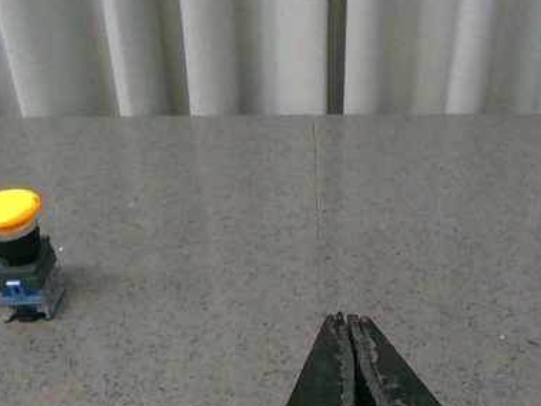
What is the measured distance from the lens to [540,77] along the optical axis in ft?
2.108

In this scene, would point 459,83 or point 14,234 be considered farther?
point 459,83

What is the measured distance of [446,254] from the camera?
1.326 feet

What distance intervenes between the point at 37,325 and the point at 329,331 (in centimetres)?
30.7

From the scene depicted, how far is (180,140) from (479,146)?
0.302 meters

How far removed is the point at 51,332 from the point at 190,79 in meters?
0.381

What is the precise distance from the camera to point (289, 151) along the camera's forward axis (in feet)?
1.829

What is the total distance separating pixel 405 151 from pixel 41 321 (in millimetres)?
360

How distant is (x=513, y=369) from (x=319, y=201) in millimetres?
209

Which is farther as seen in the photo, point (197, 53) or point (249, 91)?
point (249, 91)

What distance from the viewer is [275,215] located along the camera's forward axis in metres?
0.456

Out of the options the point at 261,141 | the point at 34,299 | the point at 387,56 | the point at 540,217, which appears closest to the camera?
the point at 34,299

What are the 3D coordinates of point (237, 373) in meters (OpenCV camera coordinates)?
(-0.018, 0.094, 0.313)

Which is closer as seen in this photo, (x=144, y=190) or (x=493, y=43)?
(x=144, y=190)

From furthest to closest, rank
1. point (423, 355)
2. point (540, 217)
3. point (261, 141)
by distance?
1. point (261, 141)
2. point (540, 217)
3. point (423, 355)

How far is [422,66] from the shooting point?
64.7 cm

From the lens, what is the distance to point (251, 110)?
0.689 metres

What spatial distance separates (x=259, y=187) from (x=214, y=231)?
3.05 inches

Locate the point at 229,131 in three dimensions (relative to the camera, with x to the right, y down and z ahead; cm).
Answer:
(-4.3, -7.5, 60.2)

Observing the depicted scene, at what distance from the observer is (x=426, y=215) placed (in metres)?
0.450

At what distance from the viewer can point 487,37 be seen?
0.605 metres

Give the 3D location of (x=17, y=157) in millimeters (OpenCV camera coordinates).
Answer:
(-247, -45, 558)

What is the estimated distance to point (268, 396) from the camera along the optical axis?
300 mm
